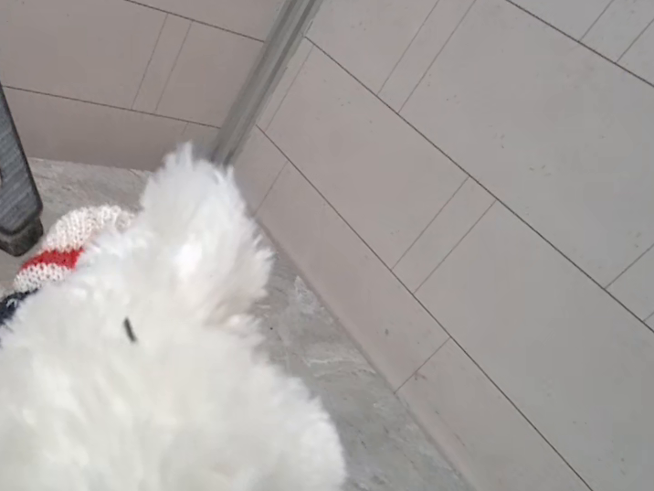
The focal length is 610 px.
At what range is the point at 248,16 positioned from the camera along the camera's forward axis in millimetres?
849

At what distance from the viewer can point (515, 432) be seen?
27.26 inches

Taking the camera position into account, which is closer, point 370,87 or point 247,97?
point 370,87

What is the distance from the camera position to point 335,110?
844 mm

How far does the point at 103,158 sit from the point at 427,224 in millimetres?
414

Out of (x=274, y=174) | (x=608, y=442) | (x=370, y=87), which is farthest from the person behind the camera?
(x=274, y=174)

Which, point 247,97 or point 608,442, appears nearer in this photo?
point 608,442

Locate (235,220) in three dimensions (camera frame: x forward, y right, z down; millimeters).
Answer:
(123, -18, -4)

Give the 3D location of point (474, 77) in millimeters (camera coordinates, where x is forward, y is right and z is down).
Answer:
(746, 130, -153)

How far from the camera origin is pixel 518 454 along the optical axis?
0.689 metres

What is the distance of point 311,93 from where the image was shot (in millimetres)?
871

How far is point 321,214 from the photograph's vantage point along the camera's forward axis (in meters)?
0.846

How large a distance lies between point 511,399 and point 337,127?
35.1 cm

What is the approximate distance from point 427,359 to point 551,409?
0.120 m

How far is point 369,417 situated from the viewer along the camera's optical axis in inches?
26.51

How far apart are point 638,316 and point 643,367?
39 millimetres

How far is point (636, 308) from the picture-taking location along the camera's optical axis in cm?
65.0

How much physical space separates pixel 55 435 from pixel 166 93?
80.9 cm

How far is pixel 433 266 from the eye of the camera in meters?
0.754

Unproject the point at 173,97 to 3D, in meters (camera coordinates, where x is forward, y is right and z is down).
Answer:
(0.847, -0.206, -0.188)

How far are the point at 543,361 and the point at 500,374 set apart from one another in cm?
4.0

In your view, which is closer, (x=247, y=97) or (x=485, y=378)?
(x=485, y=378)

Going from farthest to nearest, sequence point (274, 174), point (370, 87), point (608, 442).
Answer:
point (274, 174) → point (370, 87) → point (608, 442)
